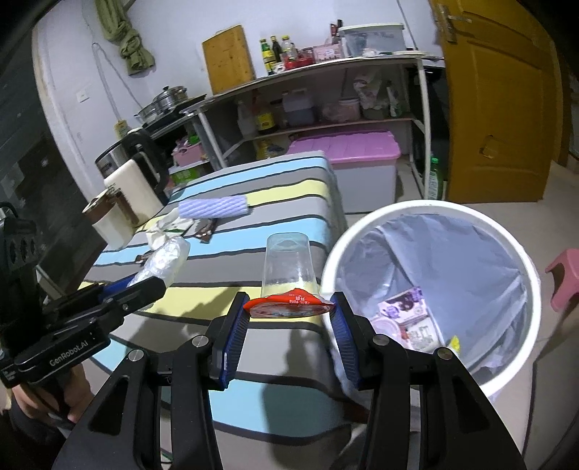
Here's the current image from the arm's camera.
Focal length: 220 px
Let me check the distance from the mug @ (108, 224) to the pink-lidded box @ (347, 148). (in metres) Roughly is fine. 0.93 metres
the spot at (265, 118) or the red foil lid @ (291, 299) nearer to camera the red foil lid @ (291, 299)
Is the pink-lidded box @ (347, 148) farther from the camera than the spot at (453, 221), or is it the other way around? the pink-lidded box @ (347, 148)
Which is the more distant of the mug @ (108, 224) and the spot at (170, 259)? the mug @ (108, 224)
In this image, is the spot at (448, 233) over 0.1 metres away from the camera? Yes or no? yes
Which is closer to the camera if you compare the white kettle @ (135, 191) and the spot at (279, 217)? the spot at (279, 217)
Depth of the spot at (164, 316) from the viewer? (in metres) Roughly is fine. 0.24 metres
How far does the spot at (265, 118) sit from the white kettle @ (135, 191)? (in metres) Roughly is fine. 0.93 metres
